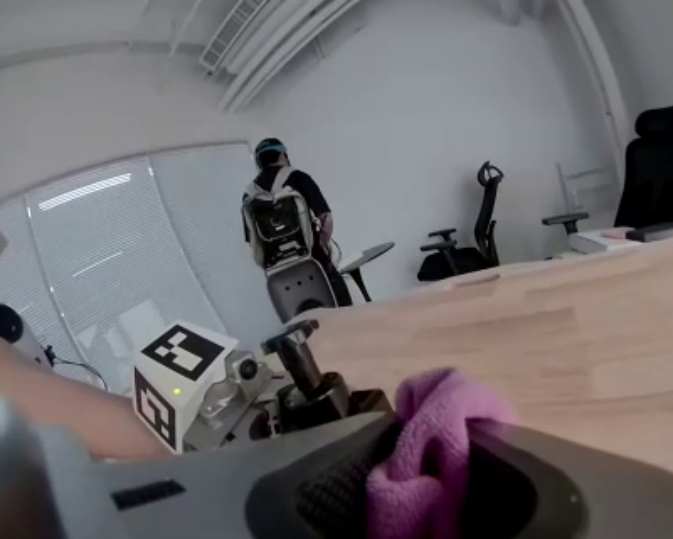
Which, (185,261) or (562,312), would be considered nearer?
(562,312)

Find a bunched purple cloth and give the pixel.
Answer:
(413,516)

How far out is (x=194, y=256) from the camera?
223.2cm

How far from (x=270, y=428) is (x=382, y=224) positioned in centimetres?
226.9

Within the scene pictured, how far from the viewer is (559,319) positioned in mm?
221

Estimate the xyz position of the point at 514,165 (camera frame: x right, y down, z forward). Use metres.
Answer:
(1.219, -0.794, 1.475)

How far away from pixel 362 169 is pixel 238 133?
145.4 centimetres

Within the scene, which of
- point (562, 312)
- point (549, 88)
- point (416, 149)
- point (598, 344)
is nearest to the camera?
point (598, 344)

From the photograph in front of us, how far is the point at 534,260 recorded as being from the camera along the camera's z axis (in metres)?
1.586

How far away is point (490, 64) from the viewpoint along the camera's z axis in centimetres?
133.3

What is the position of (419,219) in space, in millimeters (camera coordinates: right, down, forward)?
(698, -440, 2104)

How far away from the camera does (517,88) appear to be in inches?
50.17

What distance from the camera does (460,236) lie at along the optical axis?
1.925 meters

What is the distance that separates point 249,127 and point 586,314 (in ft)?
10.769

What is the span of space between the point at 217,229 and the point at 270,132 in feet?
4.119

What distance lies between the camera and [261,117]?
282.7cm

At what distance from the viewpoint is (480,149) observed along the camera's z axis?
5.231 feet

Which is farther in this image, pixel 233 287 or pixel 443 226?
pixel 233 287
